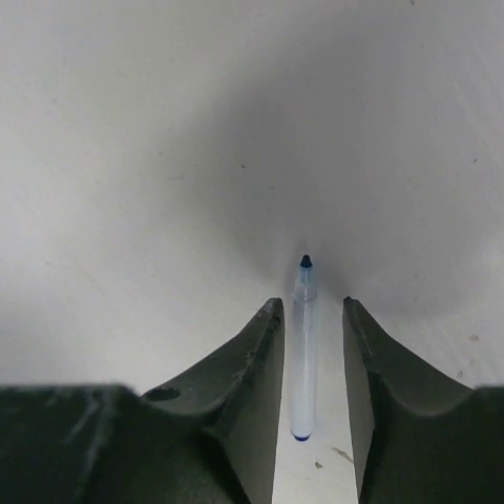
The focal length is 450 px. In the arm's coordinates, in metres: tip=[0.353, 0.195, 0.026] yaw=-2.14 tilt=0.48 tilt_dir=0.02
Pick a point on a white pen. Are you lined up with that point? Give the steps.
White pen: pixel (303, 370)
Going straight down, the gripper lands at: (322, 295)
Gap right in the image ~ -0.007 m
Gap up in the image ~ -0.037 m
Image right, in the arm's axes = (cos(yaw), sin(yaw)) = (cos(-2.14), sin(-2.14)) = (-0.539, -0.842)
Image up, in the arm's axes = (-sin(yaw), cos(yaw)) = (0.842, -0.539)
Move = gap right * image right + gap up * image up = -0.007 * (-0.539, -0.842) + (-0.037) * (0.842, -0.539) = (-0.027, 0.026) m
Target = tip + move = (0.353, 0.195) + (-0.027, 0.026) = (0.326, 0.221) m
Distance to move = sqrt((-0.027)**2 + 0.026**2) = 0.037 m
Lined up (within 0.02 m)? 0.037 >= 0.02, so no
